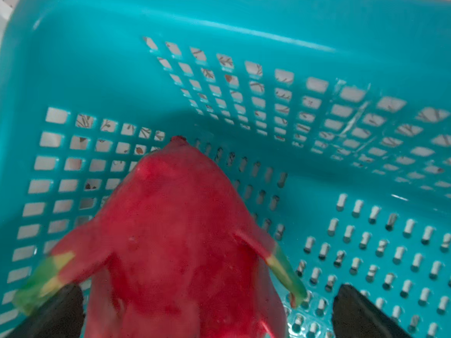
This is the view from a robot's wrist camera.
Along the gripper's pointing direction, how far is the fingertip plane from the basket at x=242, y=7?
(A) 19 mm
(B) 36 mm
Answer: A
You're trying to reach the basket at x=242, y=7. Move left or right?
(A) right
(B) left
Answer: A
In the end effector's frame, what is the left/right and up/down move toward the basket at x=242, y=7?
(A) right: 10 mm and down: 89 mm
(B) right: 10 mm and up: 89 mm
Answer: B
